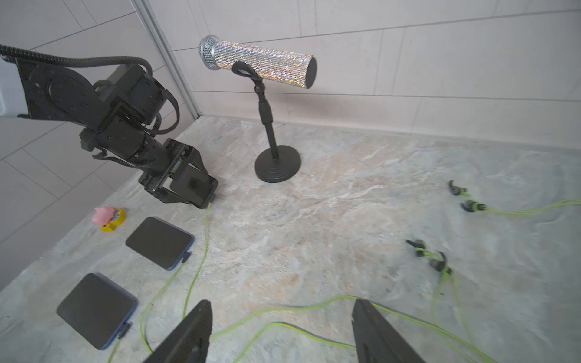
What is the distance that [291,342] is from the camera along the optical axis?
275 millimetres

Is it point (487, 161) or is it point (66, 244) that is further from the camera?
point (66, 244)

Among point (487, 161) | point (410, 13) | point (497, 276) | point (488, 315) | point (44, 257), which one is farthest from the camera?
point (44, 257)

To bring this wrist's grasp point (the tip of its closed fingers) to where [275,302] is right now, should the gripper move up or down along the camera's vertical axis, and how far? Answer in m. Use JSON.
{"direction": "down", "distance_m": 0.106}

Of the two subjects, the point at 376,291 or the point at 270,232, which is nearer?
the point at 376,291

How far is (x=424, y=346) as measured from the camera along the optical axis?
0.809ft

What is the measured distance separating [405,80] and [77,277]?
77.2 centimetres

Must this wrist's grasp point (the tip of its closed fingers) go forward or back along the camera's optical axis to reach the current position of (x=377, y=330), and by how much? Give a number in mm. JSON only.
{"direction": "back", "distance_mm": 22}

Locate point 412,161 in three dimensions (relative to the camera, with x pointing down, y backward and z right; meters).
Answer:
(-0.063, -0.436, 0.283)

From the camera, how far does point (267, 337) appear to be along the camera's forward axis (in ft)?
0.931

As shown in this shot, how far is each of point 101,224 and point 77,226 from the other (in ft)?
0.353

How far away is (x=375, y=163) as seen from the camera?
0.452 metres

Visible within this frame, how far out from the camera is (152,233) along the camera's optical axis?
1.420 ft

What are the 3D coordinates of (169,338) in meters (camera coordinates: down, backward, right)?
(0.044, -0.066, -0.036)

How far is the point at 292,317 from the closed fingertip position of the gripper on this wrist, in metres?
0.231

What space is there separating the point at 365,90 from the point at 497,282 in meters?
0.395

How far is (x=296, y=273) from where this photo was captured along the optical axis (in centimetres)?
33.3

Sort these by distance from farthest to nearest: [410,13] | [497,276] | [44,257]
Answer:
1. [44,257]
2. [410,13]
3. [497,276]

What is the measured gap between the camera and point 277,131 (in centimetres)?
60.4

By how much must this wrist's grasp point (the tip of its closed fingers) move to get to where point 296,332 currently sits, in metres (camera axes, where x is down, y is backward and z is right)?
(0.129, -0.187, 0.016)

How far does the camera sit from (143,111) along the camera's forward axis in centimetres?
30.5

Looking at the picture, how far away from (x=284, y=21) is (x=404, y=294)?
0.542 metres

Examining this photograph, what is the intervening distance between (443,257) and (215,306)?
1.145 ft

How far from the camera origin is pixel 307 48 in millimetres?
469

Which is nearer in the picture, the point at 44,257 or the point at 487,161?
the point at 487,161

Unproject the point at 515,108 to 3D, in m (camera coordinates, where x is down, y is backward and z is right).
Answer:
(-0.145, -0.374, 0.430)

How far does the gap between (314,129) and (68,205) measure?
0.697 m
